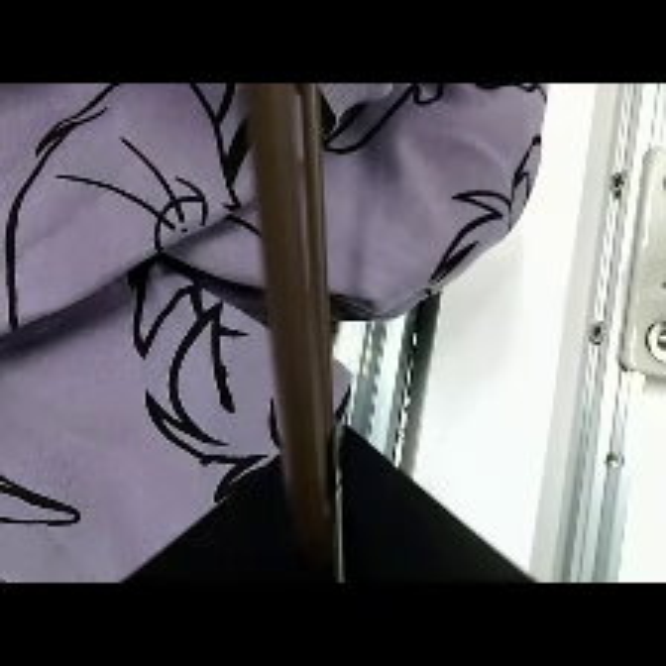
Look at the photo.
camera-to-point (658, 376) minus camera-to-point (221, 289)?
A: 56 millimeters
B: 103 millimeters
B

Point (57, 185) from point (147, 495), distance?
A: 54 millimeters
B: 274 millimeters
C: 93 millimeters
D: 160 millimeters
C

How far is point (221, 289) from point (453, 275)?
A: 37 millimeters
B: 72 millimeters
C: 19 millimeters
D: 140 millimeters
B

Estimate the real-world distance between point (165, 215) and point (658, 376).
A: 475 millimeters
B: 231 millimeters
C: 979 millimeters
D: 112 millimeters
B

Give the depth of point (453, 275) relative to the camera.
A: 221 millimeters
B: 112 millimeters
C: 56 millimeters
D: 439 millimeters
A

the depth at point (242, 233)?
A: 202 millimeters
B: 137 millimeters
A

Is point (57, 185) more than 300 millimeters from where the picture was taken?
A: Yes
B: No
B

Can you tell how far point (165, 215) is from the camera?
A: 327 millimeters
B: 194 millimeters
B

